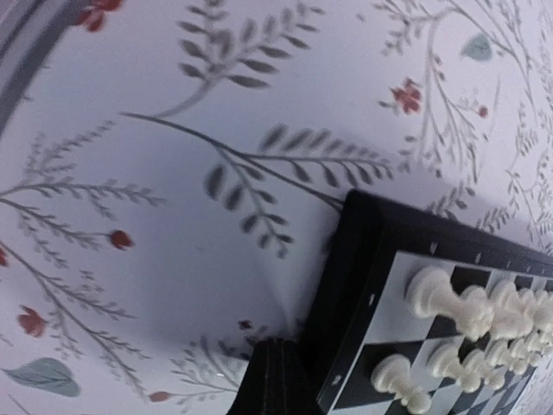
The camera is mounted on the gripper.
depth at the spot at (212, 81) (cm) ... 7.6
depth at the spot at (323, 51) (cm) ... 8.4
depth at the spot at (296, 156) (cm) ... 8.7
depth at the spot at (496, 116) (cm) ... 11.4
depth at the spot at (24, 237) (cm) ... 6.6
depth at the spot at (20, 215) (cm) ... 6.5
